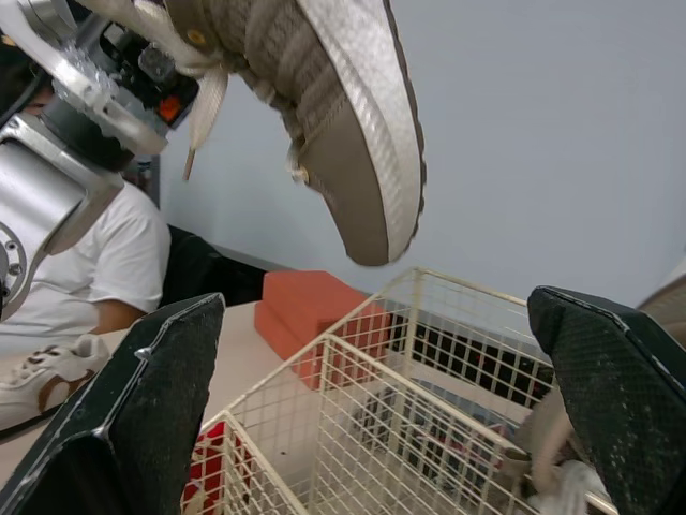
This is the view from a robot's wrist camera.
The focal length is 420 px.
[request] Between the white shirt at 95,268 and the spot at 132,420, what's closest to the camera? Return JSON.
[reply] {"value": "spot at 132,420"}
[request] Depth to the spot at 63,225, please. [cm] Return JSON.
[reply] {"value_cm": 21.5}
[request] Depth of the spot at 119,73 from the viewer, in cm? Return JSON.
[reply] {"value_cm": 19.9}
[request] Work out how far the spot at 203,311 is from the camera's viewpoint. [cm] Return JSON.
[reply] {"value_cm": 8.7}
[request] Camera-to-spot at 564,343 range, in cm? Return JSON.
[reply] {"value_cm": 8.8}
